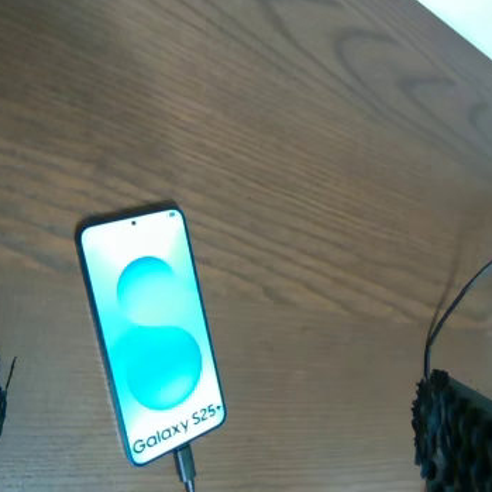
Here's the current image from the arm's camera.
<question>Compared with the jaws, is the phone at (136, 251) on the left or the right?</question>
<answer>Left</answer>
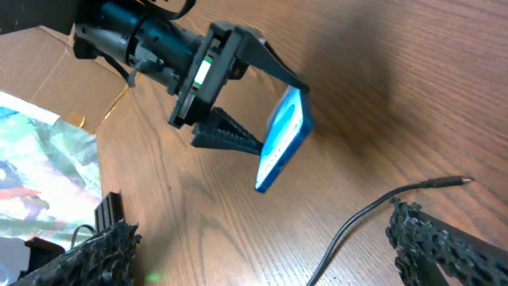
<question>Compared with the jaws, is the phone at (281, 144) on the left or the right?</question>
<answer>Right</answer>
